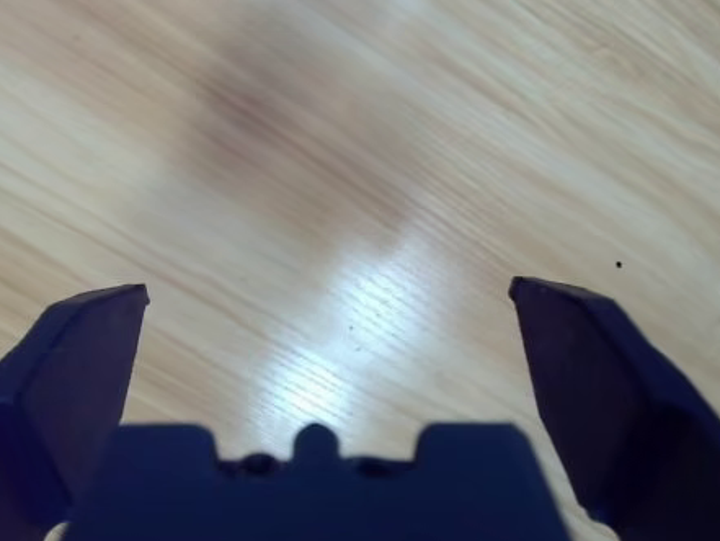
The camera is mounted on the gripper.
Query: what is distance of the surface at <640, 59> to the camera
Result: roughly 23.3 cm
Query: Along the viewing direction, how far away is the surface at <247, 224>?
Result: roughly 22.8 cm
Query: How long would a straight line from the surface at <366, 169> to the surface at <640, 59> be?
Result: roughly 12.9 cm
Query: Report the depth value at the surface at <338, 277>.
Result: roughly 23.6 cm
